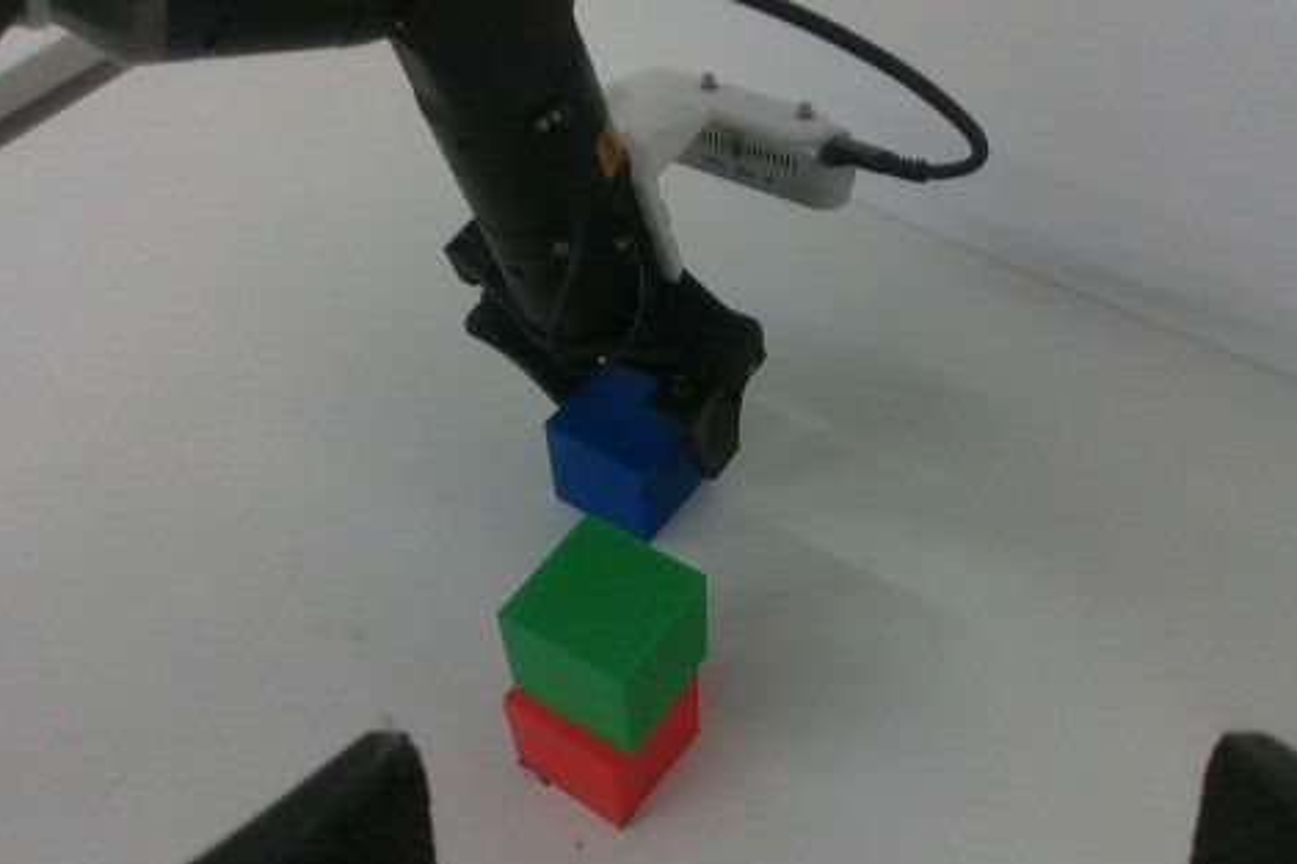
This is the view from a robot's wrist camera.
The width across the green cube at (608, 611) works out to 66 millimetres.
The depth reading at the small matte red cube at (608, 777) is 435 millimetres.
